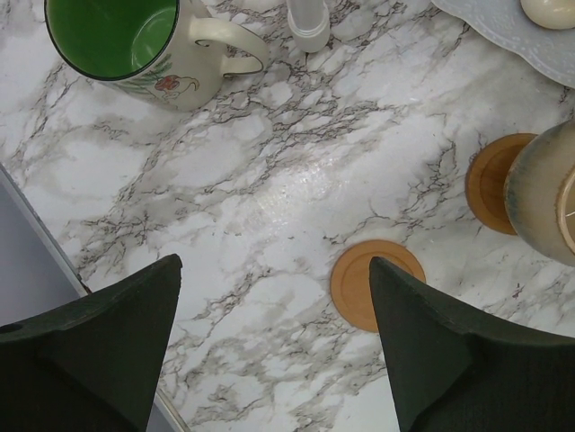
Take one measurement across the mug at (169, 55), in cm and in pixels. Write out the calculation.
Actual size ≈ 15.0 cm
Edges: (60, 55), (268, 55)
Size in the image = 268 - 60 = 208 px
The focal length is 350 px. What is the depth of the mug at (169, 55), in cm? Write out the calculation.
Depth = focal length * actual size / size in the image = 350 * 15.0 / 208 = 25.2 cm
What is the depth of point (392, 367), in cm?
11.8
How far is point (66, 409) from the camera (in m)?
0.07
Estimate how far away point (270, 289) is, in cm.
35.8
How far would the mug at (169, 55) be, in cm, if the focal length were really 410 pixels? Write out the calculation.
Depth = focal length * actual size / size in the image = 410 * 15.0 / 208 = 29.6 cm
